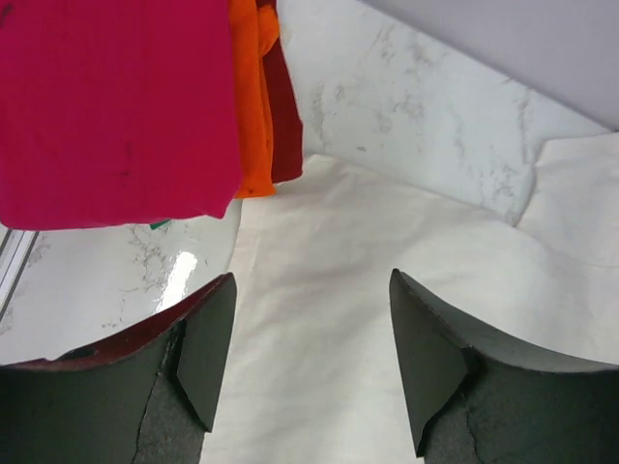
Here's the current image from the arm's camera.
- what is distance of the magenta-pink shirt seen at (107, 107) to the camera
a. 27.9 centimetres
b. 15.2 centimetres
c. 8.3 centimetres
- a
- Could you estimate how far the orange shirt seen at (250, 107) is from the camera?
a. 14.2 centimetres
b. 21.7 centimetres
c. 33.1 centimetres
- c
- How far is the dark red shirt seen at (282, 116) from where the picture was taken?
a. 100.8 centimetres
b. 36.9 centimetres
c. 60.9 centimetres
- b
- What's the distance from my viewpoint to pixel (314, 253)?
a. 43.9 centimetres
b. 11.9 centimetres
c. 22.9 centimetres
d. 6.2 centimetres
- a
